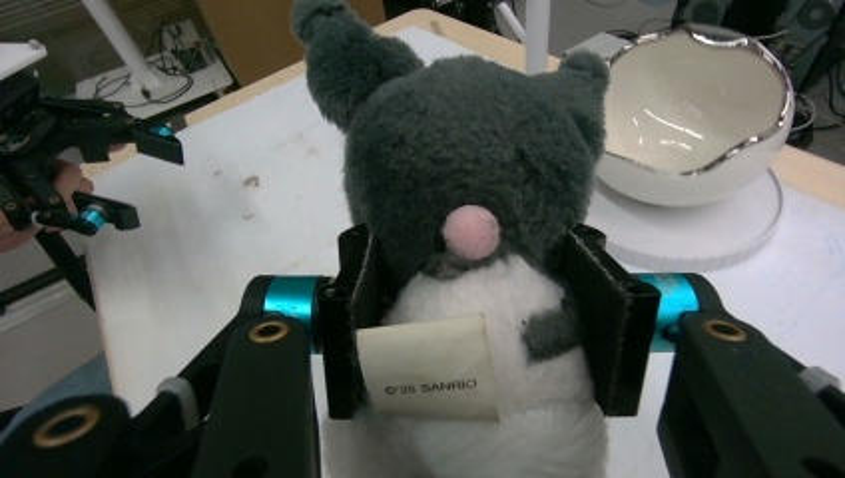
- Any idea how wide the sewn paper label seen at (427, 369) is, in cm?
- about 2.0 centimetres
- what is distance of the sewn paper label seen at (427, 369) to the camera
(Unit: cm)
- about 6.9 centimetres
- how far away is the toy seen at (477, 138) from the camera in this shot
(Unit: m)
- about 0.078 metres
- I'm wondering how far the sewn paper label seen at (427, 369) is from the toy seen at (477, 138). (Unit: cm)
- about 4.1 centimetres
